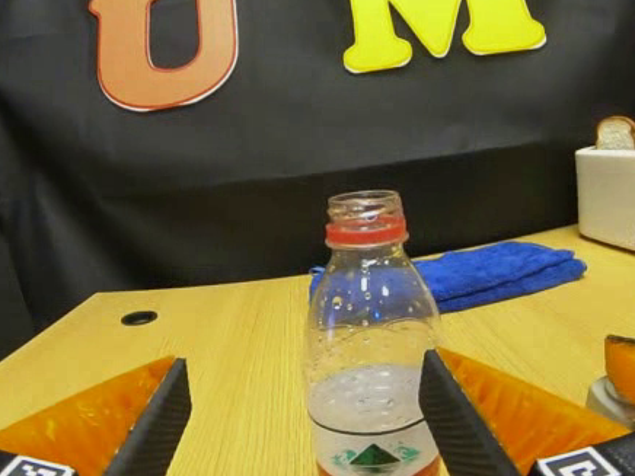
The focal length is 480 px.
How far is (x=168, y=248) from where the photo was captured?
753mm

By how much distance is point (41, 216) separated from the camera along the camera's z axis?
73.6cm

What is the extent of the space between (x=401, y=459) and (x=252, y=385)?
256mm

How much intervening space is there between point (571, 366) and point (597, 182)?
39.4 centimetres

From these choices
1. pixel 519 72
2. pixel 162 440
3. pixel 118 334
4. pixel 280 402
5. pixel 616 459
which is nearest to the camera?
pixel 616 459

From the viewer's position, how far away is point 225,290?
71.1 cm

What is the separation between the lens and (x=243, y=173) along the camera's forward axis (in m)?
0.705

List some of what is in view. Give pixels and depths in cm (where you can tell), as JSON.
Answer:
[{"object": "folded blue cloth", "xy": [494, 272], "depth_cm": 53.1}, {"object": "water bottle", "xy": [373, 373]}]

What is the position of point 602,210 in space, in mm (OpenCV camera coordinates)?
(430, -31, 610)

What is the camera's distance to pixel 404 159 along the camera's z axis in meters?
0.692

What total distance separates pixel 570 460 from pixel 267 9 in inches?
29.17

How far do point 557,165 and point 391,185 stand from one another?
29.0cm

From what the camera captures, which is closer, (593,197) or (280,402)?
(280,402)

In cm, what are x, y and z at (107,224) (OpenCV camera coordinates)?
(-35.9, -1.6, 74.0)

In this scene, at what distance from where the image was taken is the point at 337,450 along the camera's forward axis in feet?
0.632

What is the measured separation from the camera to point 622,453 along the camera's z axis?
0.073m

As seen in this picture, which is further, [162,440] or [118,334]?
[118,334]

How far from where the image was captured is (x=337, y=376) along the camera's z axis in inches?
7.18
